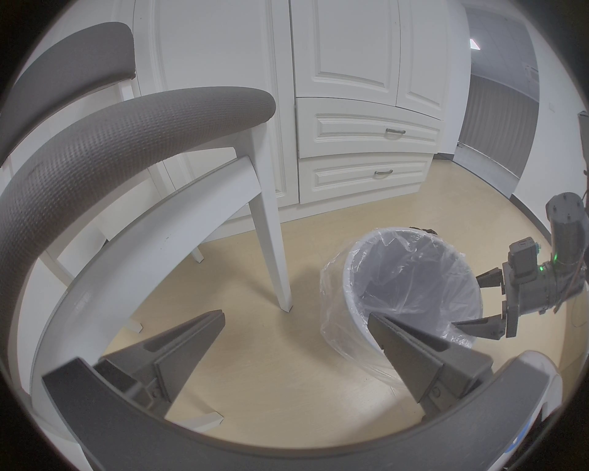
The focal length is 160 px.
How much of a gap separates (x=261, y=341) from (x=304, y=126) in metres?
0.597

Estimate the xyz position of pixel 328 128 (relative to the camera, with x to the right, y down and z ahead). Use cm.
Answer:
(10.7, -33.5, 42.8)

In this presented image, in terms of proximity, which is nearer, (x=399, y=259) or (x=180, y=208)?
(x=180, y=208)

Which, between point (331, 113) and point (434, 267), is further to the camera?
point (331, 113)

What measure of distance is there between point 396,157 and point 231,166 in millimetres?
742

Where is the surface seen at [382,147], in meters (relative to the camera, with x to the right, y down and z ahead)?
(0.344, -0.346, 0.519)

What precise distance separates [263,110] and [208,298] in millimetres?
499

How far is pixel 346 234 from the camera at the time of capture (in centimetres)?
59.9

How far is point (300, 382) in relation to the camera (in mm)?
273

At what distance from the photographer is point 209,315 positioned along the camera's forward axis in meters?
0.081

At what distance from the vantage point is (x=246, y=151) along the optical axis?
0.132 m

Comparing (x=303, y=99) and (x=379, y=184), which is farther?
(x=379, y=184)

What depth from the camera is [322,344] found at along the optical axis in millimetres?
334

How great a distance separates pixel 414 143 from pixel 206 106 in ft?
2.720

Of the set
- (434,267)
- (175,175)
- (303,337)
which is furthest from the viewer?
(175,175)

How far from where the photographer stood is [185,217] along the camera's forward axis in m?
0.092

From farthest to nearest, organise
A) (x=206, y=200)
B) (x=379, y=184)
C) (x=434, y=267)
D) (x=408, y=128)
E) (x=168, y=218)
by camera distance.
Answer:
(x=379, y=184)
(x=408, y=128)
(x=434, y=267)
(x=206, y=200)
(x=168, y=218)

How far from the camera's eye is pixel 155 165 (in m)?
0.340

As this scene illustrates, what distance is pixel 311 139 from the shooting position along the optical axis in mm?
441

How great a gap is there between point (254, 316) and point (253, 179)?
37.3cm

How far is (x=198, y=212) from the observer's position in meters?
0.101

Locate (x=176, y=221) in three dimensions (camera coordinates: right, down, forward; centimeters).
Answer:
(-7.4, -0.9, 8.7)

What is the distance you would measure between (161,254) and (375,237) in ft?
0.887
